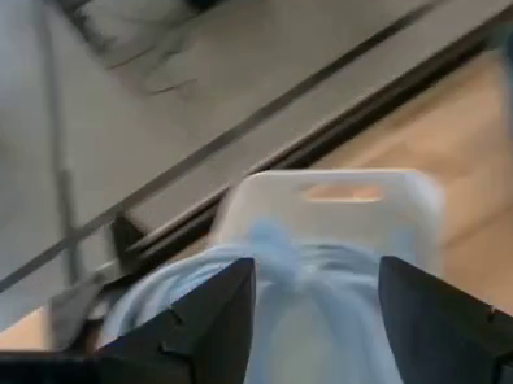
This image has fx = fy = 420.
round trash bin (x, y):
Not found
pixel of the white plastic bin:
(335, 216)
